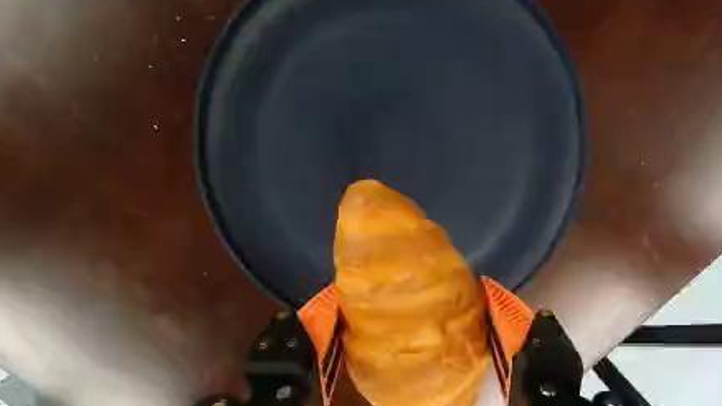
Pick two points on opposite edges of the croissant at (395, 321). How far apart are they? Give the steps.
Real size ≈ 5.9 cm
Edge pixels: (342, 329), (484, 309)
Size in the image = √((484 - 342)² + (329 - 309)²) = 143 px
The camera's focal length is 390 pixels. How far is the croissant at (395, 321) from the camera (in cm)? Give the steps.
Depth = focal length · real size / size in the image = 390 · 5.9 / 143 = 16.1 cm
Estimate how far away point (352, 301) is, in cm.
15.6
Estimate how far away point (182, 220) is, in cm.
28.2
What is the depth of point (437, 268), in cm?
15.5
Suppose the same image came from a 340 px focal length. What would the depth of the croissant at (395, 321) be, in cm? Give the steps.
Depth = focal length · real size / size in the image = 340 · 5.9 / 143 = 14.0 cm
